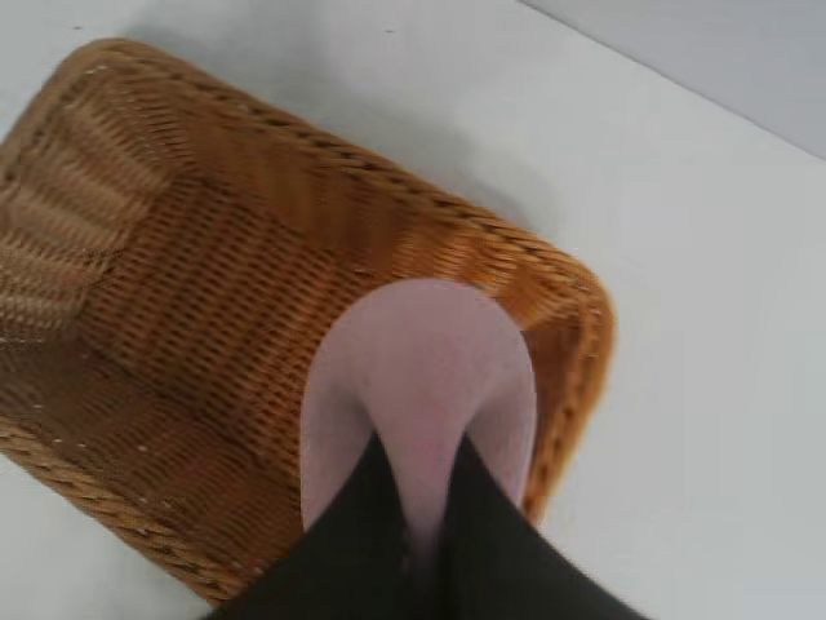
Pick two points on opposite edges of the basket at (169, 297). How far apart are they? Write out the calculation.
Real size: about 18.5 cm
Edge pixels: (155, 562), (361, 148)
Size in the image = sqrt((361 - 155)^2 + (562 - 148)^2) = 462 px
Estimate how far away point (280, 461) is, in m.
0.332
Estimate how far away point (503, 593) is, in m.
0.069
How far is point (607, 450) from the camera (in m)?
0.327
